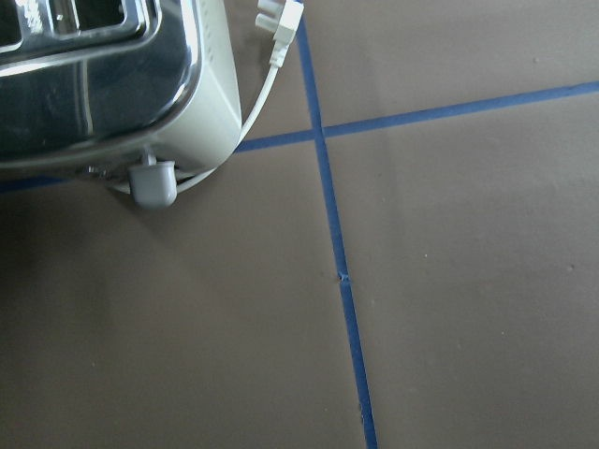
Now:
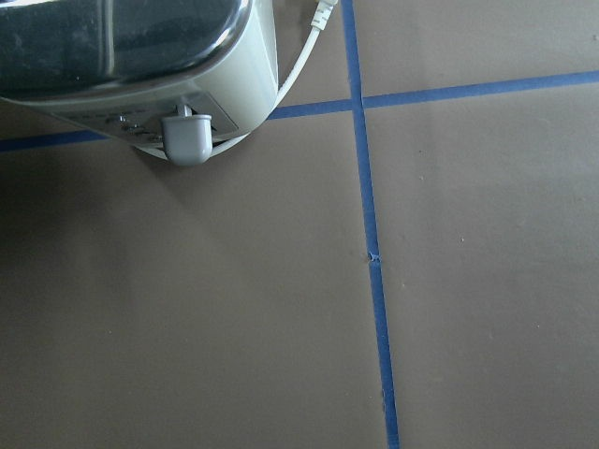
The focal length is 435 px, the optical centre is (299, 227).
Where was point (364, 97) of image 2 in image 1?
[324, 127]
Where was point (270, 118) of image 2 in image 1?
[236, 151]
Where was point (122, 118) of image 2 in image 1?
[90, 169]
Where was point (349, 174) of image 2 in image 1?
[315, 200]
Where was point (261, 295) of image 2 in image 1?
[238, 320]
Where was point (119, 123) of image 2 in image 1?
[88, 173]
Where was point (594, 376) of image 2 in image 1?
[558, 376]
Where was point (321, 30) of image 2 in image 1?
[279, 67]
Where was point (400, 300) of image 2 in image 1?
[370, 317]
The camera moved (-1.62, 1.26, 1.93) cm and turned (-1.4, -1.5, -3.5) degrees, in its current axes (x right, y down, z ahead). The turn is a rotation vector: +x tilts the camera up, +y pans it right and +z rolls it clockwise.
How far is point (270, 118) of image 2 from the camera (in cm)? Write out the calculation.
In image 1: (236, 151)
Lens distortion: small
Corrected for the turn = (236, 151) rotated by (1.4, 1.5, 3.5) degrees = (252, 137)
Parallax in y = 137 - 118 = 19 px
Pixels from centre = 137 - 227 = -90 px
Depth = (focal length * move down - pixels from centre * move ahead) / parallax = (435 * 1.26 - (-90) * 1.93) / 19 = (548.1 - (-173.7)) / 19 = 721.8 / 19 = 38.0 cm
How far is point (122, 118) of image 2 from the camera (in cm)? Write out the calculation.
In image 1: (90, 169)
Lens distortion: small
Corrected for the turn = (90, 169) rotated by (1.4, 1.5, 3.5) degrees = (107, 147)
Parallax in y = 147 - 118 = 29 px
Pixels from centre = 147 - 227 = -80 px
Depth = (focal length * move down - pixels from centre * move ahead) / parallax = (435 * 1.26 - (-80) * 1.93) / 29 = (548.1 - (-154.4)) / 29 = 702.5 / 29 = 24.2 cm
